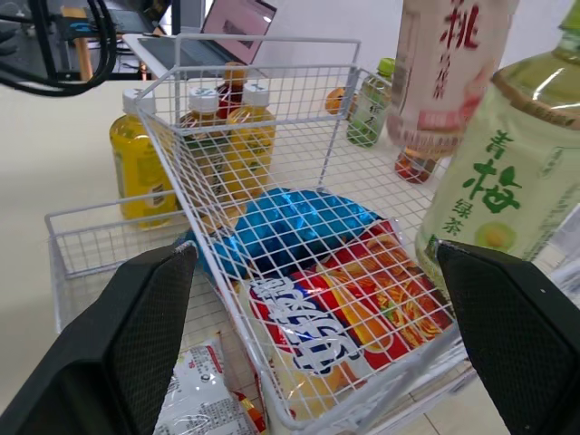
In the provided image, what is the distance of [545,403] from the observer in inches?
2.47

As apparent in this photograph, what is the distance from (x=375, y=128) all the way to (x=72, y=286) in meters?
0.51

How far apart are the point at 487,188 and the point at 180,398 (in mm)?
225

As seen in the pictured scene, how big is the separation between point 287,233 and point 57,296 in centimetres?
18.2

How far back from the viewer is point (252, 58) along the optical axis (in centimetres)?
111.8

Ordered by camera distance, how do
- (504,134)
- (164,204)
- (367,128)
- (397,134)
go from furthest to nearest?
(367,128) → (164,204) → (397,134) → (504,134)

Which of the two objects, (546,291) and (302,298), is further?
(302,298)

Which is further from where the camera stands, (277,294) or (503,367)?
(277,294)

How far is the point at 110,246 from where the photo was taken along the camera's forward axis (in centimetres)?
37.0

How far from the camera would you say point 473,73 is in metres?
0.20

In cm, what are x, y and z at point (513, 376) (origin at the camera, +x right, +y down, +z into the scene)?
(4.4, 3.2, 7.0)

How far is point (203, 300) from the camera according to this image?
0.34m

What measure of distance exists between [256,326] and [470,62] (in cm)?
21.7

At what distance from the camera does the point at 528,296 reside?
0.07 metres

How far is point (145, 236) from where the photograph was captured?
1.279 ft

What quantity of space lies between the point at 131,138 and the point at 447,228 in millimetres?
287

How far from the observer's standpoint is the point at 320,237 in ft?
1.02

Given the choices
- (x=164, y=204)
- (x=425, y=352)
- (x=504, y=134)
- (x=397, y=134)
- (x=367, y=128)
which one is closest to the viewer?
(x=425, y=352)

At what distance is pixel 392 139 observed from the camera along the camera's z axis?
0.24m

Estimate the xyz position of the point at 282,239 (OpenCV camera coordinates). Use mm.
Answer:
(-9, 18, 306)

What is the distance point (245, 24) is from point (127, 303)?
124.1 centimetres

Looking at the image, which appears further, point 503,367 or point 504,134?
point 504,134

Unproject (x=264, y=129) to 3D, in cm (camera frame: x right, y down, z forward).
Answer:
(-3.0, -9.5, 38.1)
